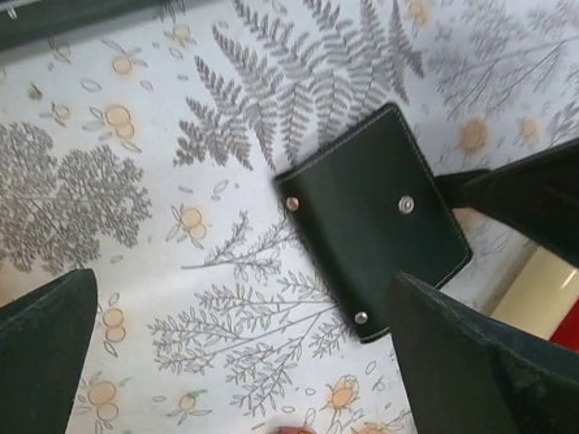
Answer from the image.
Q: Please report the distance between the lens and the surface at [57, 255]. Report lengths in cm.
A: 22.6 cm.
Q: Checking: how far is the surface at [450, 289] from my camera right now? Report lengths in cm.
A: 31.8 cm.
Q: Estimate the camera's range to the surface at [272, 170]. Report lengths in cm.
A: 26.8 cm.
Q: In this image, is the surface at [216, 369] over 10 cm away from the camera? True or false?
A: True.
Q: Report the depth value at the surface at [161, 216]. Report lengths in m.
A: 0.245 m.
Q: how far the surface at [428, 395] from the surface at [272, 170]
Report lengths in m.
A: 0.166 m.
